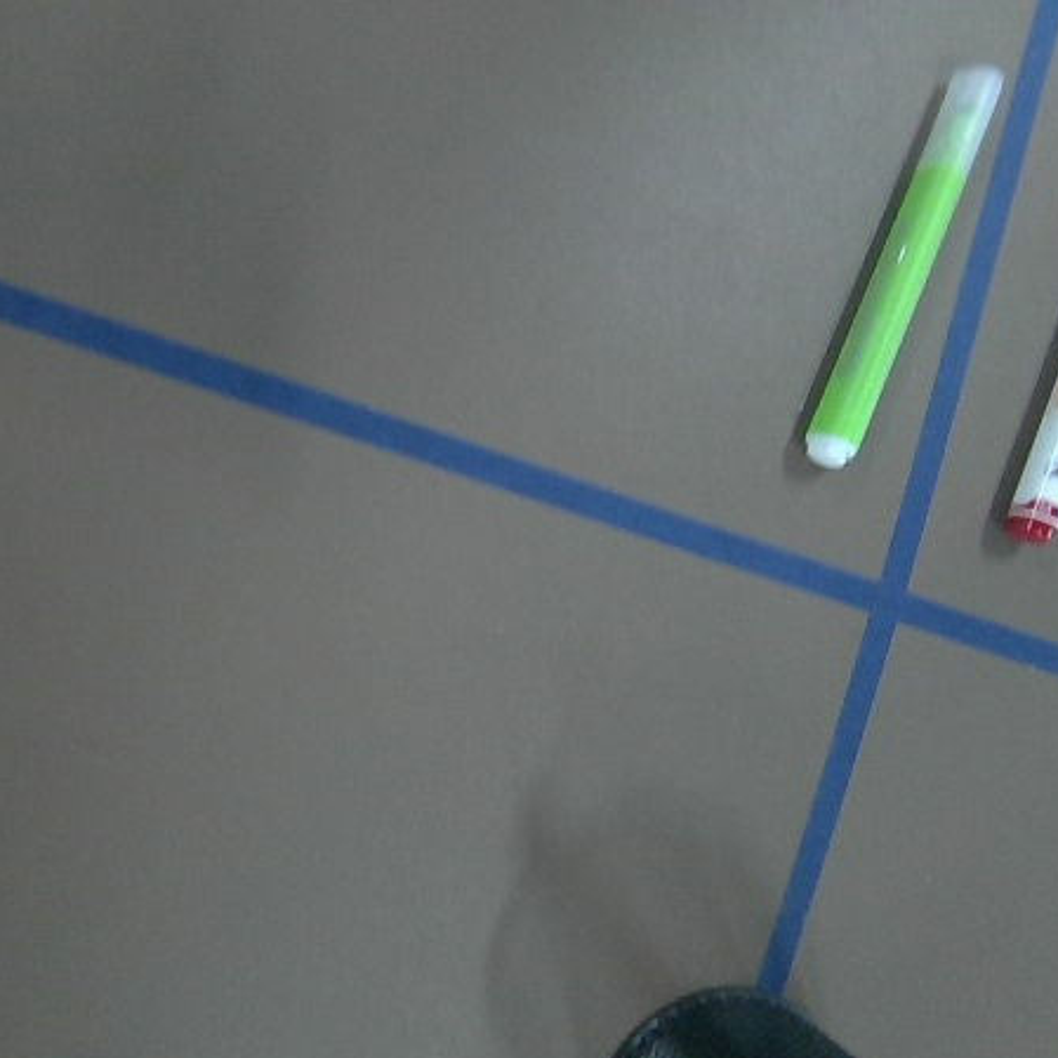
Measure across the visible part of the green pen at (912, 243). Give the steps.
True span: about 13.8 cm
Opposite edges: (823, 465), (984, 67)
Span in the image = sqrt((984 - 823)^2 + (465 - 67)^2) = 429 px
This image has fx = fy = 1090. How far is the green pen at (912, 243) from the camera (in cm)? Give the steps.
Distance from the camera = focal length * true span / span in the image = 1090 * 13.8 / 429 = 35.1 cm
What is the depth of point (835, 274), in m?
0.337
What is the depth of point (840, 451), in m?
0.327
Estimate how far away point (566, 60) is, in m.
0.316
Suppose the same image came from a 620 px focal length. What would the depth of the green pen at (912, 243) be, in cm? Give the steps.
Distance from the camera = focal length * true span / span in the image = 620 * 13.8 / 429 = 19.9 cm
